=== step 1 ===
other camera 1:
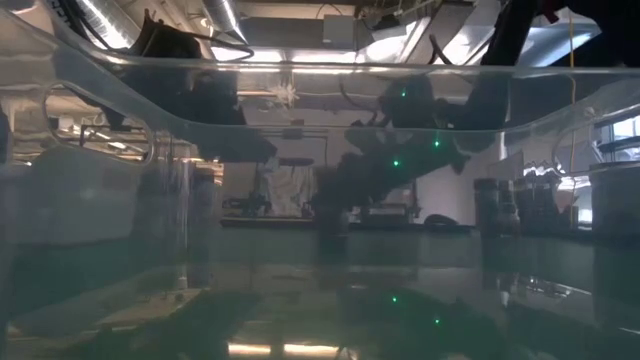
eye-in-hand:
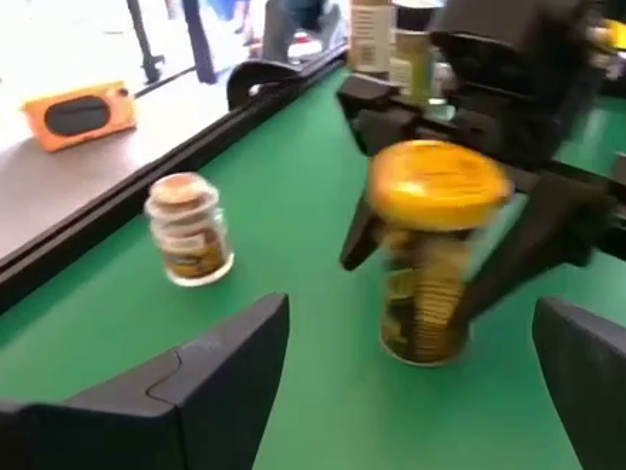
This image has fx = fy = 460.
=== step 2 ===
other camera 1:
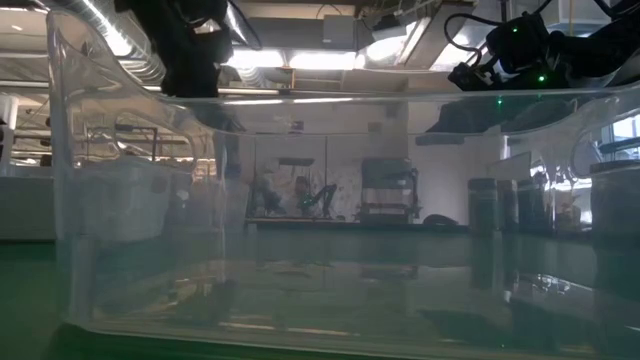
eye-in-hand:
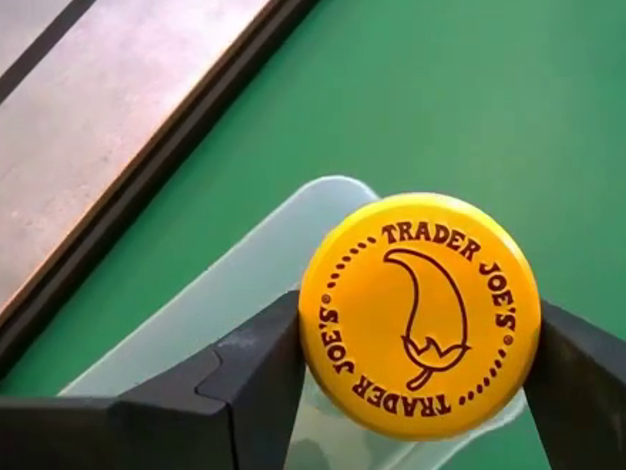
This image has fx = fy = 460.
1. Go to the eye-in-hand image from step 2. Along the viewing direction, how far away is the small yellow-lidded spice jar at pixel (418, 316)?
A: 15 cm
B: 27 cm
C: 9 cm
C
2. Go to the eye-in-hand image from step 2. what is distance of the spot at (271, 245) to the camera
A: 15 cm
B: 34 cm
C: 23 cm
C
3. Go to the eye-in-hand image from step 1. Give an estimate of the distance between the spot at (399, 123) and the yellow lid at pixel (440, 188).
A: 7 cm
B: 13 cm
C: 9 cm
A
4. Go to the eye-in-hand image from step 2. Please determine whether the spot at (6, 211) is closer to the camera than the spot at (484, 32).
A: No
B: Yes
A
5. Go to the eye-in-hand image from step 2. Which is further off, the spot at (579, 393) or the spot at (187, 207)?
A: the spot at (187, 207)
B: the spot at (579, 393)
A
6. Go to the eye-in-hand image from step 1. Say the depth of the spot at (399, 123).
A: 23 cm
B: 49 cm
A
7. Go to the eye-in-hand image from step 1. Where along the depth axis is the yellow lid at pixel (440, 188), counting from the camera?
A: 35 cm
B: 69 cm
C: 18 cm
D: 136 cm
C
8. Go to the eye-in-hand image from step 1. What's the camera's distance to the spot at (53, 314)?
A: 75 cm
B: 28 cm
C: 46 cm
B
